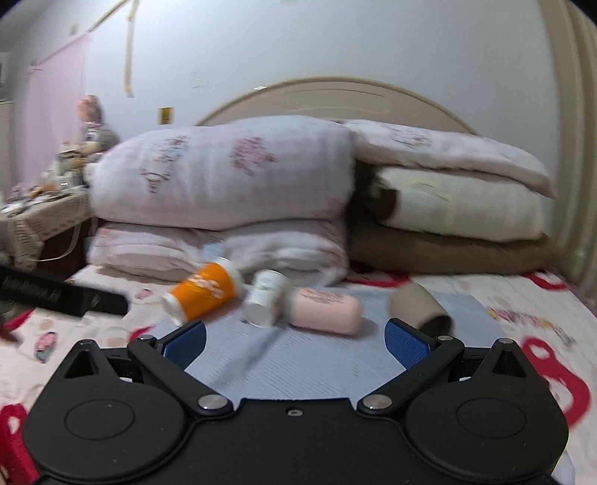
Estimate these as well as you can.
- What's the front-to-back distance from the small white cup at (266,298) to pixel (108,238), relative to the camera, in inches? Round it.
- 5 inches.
- Find the depth of the pink cup at (325,311). Give it in inches. Round it.
- 16 inches.
- Please compare the orange paper cup at (203,293) and the brown cup at (418,306) and say which is nearer to the camera.
- The brown cup.
- Please tell me the depth of pixel (127,243) as seen from the camera. Give it in inches. Round it.
- 22 inches.
